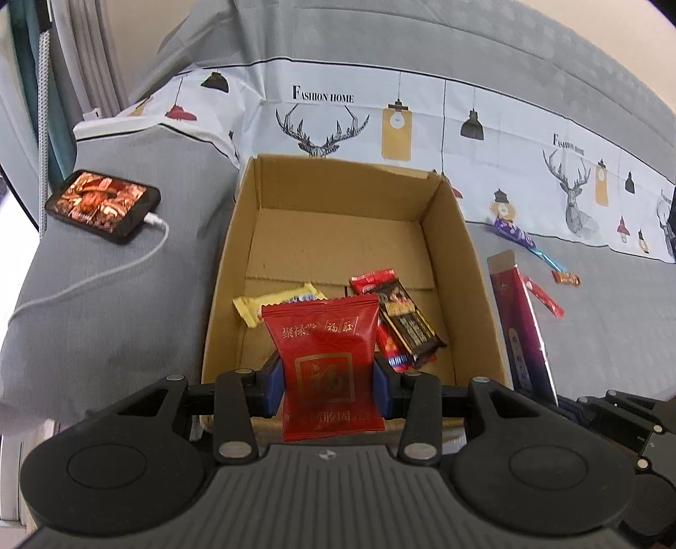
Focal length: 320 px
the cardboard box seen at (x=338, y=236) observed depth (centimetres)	46.9
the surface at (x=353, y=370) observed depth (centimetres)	13.7
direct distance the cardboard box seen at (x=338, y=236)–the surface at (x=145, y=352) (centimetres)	31.5
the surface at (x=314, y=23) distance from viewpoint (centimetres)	46.0
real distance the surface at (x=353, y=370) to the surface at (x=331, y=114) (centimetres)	56.5
